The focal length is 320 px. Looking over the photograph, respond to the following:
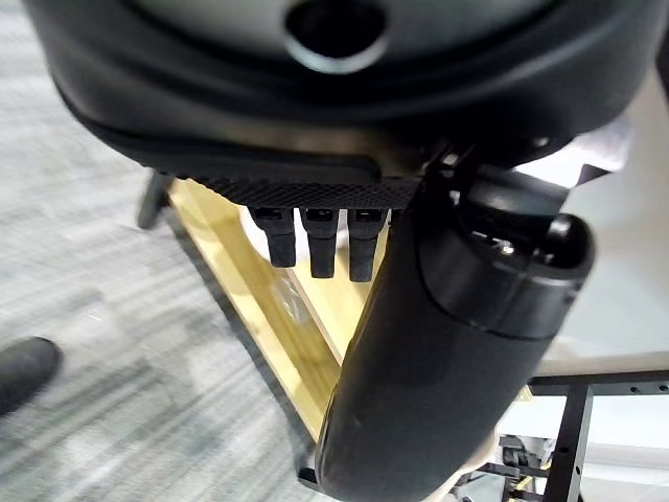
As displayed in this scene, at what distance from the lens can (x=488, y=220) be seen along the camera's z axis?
0.188 feet

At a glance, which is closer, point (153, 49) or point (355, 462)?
point (153, 49)

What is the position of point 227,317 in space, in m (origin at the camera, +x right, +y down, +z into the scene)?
(-0.227, 0.100, 0.583)

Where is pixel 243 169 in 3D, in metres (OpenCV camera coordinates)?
(-0.020, -0.018, 0.060)

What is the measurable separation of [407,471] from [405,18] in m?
0.088

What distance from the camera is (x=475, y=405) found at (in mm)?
63

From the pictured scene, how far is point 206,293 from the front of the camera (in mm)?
571

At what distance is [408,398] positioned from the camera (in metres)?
0.066

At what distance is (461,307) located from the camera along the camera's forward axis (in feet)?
0.177

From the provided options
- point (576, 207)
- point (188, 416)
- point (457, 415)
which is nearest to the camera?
point (457, 415)

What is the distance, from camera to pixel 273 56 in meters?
0.041

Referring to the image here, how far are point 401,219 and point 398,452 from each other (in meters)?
0.053

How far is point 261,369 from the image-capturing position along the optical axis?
0.597 m

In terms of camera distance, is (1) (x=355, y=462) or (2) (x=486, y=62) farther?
(1) (x=355, y=462)

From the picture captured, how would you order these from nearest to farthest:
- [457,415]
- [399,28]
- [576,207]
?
[399,28]
[457,415]
[576,207]

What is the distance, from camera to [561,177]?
54 millimetres

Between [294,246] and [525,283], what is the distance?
4.66 inches

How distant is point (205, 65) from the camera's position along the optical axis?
42mm

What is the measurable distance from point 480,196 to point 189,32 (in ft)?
0.161

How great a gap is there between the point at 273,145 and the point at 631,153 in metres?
0.362

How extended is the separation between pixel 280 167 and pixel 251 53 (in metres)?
0.020

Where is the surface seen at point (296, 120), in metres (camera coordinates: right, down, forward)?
(-0.008, -0.022, 0.048)

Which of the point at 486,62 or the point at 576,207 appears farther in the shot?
the point at 576,207
